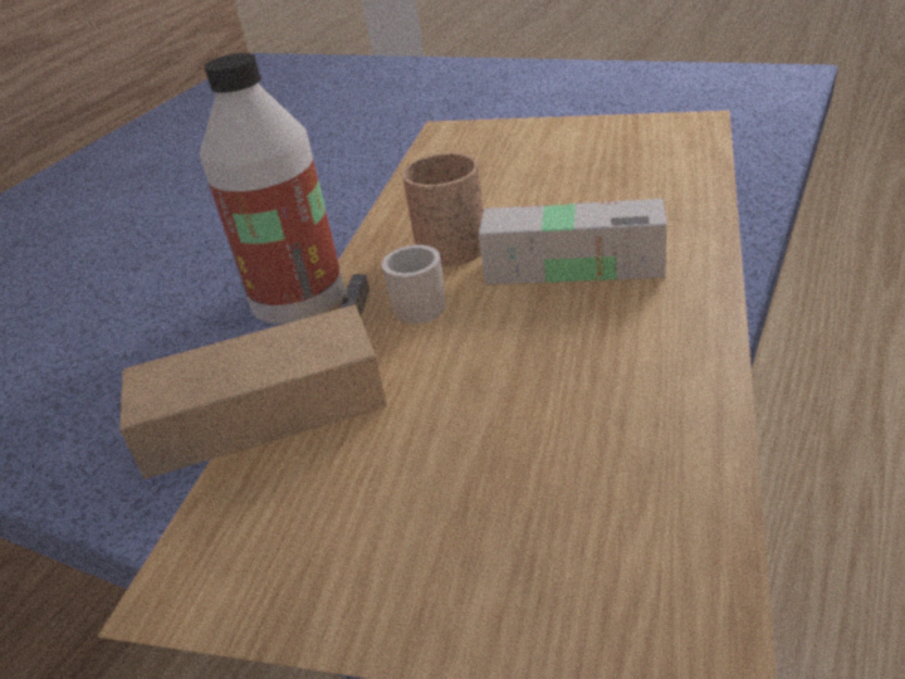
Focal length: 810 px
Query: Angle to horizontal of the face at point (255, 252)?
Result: ~90 degrees
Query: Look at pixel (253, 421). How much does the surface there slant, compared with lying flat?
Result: ~90 degrees
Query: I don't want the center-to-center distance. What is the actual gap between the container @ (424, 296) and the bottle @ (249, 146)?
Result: ~0.042 metres
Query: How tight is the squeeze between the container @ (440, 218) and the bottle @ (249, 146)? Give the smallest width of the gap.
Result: ~0.057 metres
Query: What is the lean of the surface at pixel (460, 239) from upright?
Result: ~1 degree
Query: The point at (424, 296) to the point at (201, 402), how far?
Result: ~0.154 metres
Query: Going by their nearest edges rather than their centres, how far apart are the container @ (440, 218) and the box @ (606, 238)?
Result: ~0.008 metres
